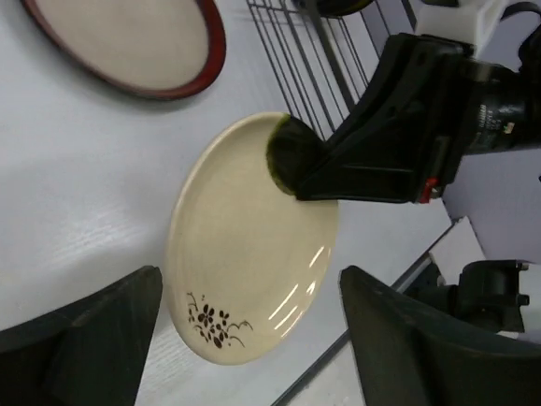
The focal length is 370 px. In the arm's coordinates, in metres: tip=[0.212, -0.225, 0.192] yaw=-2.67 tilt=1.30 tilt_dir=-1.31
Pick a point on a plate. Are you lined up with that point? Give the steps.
Plate: pixel (158, 49)
Going straight down, the gripper lands at: (189, 289)
Error right in the picture ≈ 0.003 m
Error up in the picture ≈ 0.260 m
Picture right, in the arm's axes = (cos(yaw), sin(yaw)) = (cos(-2.67), sin(-2.67)) = (-0.891, -0.454)
Picture up, in the arm's axes = (-sin(yaw), cos(yaw)) = (0.454, -0.891)
Move = error right * picture right + error up * picture up = 0.003 * (-0.891, -0.454) + 0.260 * (0.454, -0.891) = (0.115, -0.233) m
New position = tip + move = (0.212, -0.225) + (0.115, -0.233) = (0.327, -0.458) m
Distance to move = sqrt(0.115^2 + (-0.233)^2) = 0.260 m
Lined up (within 0.02 m)? 0.260 >= 0.02, so no
